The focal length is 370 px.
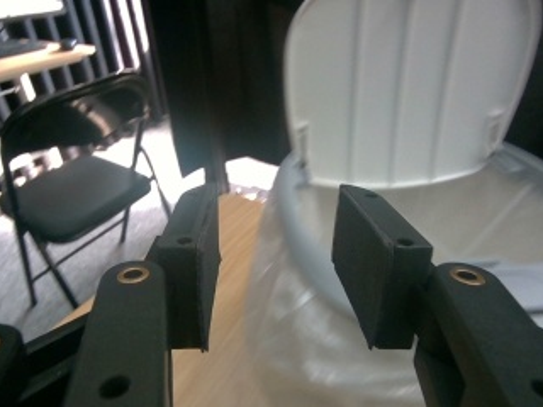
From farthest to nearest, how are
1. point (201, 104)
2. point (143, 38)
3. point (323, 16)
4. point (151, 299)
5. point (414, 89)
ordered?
point (143, 38) > point (201, 104) > point (414, 89) > point (323, 16) > point (151, 299)

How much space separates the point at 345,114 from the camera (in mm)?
276

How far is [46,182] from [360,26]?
1.139m

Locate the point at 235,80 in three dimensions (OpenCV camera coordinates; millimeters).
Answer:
(-155, -514, 1534)

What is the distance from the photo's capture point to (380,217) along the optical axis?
0.288ft

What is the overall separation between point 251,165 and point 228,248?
4.002 feet

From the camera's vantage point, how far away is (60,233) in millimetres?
923

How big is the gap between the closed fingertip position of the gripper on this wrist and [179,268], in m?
0.044

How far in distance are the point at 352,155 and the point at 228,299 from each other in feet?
0.948

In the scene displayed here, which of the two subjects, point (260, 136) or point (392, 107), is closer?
point (392, 107)

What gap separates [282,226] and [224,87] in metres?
1.398

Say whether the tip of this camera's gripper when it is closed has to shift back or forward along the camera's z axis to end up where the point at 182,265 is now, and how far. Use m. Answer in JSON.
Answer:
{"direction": "back", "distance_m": 0.037}

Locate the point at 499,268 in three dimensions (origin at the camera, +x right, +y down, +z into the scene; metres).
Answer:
(0.108, 0.031, 0.183)

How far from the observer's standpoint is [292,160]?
283mm

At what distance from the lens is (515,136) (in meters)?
1.117

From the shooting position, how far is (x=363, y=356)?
0.573 ft

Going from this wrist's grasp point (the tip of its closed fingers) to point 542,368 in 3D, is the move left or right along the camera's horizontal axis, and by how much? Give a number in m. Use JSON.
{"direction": "right", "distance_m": 0.036}

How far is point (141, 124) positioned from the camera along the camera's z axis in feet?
3.545

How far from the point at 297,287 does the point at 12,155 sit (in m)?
0.826

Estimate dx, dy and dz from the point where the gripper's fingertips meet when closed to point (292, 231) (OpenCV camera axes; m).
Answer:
(0.010, 0.014, 0.103)

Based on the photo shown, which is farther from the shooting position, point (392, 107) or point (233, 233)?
point (233, 233)

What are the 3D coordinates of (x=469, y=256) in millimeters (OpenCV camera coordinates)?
(155, 42, 301)

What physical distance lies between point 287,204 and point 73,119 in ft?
2.602

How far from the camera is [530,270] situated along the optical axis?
0.591 feet

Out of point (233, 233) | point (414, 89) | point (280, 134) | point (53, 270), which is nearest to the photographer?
point (414, 89)

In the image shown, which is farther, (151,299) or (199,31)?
(199,31)

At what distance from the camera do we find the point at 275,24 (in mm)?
1342
